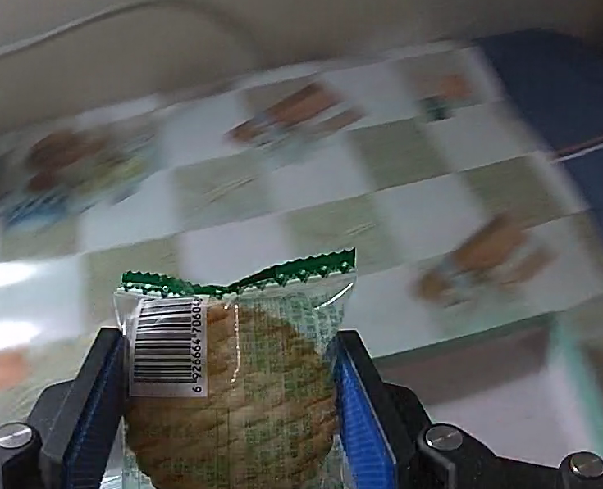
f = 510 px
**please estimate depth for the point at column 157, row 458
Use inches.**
From the viewpoint of this photo, the point at column 157, row 458 is 3.9 in away.

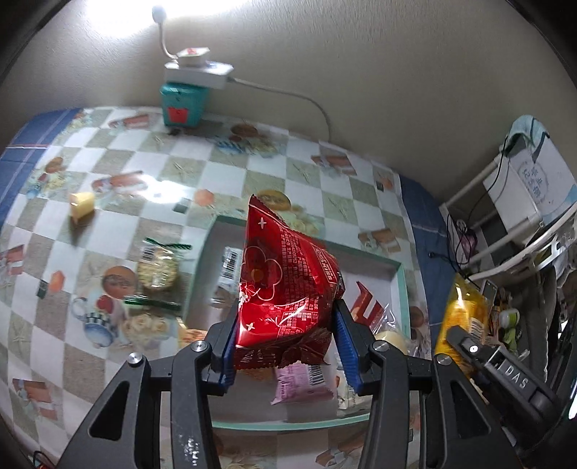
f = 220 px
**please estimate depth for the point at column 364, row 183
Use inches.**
From the viewpoint of this photo, the point at column 364, row 183 is 16.7 in away.

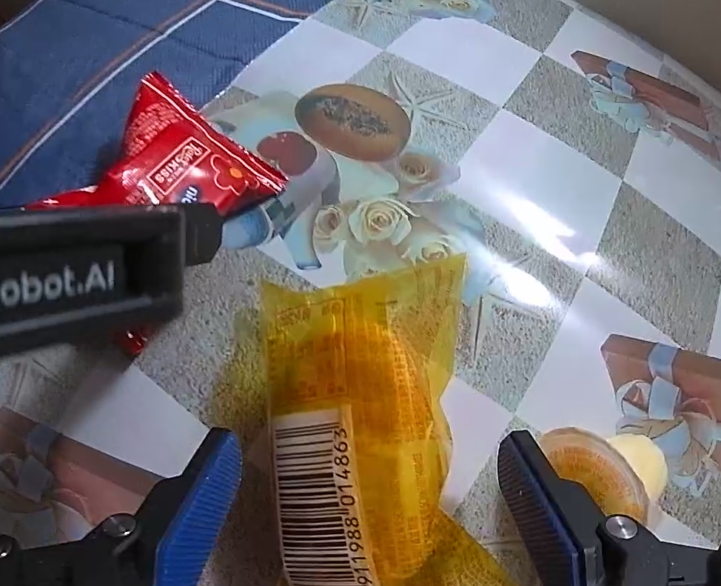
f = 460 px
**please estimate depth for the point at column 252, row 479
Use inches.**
From the viewpoint of this photo, the point at column 252, row 479 is 5.2 in away.

